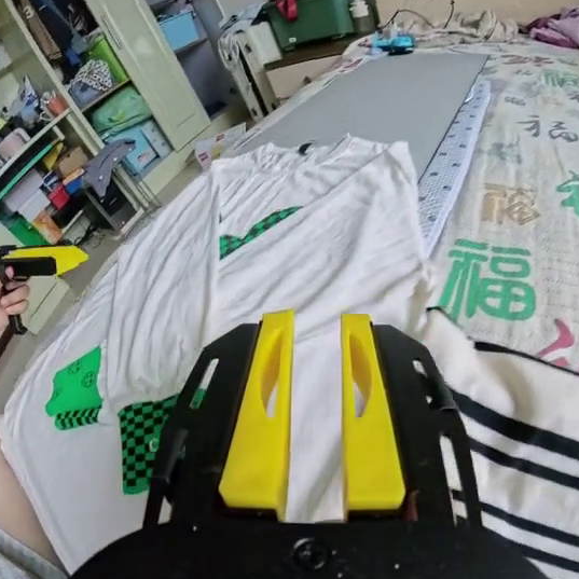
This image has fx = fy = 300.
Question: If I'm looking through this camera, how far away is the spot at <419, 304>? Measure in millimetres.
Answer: 297 millimetres

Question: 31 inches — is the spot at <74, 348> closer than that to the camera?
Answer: yes

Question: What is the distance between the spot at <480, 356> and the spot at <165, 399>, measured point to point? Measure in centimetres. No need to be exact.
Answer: 30 centimetres

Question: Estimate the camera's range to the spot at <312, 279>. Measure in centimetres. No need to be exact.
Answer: 35 centimetres

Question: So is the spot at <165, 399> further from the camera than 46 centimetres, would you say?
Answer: no

